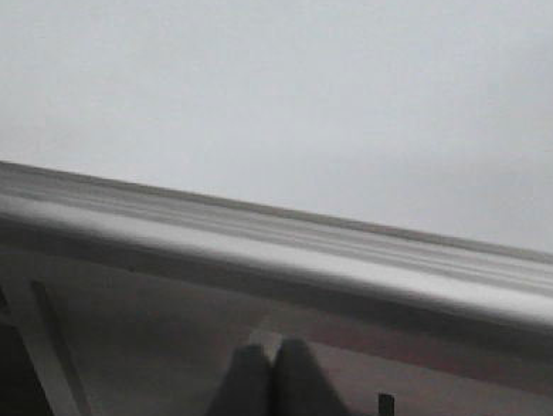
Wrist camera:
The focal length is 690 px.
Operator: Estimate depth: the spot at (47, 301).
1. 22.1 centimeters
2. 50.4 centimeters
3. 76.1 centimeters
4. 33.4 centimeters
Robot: 4.
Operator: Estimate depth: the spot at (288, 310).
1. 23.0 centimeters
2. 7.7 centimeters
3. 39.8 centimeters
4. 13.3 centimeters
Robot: 1.
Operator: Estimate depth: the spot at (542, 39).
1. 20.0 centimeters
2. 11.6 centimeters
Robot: 1.
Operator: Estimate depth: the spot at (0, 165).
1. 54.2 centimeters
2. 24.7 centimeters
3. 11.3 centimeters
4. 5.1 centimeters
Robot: 2.
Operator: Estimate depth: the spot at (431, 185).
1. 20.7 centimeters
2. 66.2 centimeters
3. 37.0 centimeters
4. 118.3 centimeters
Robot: 1.
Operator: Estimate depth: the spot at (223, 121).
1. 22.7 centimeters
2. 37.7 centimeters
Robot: 1.
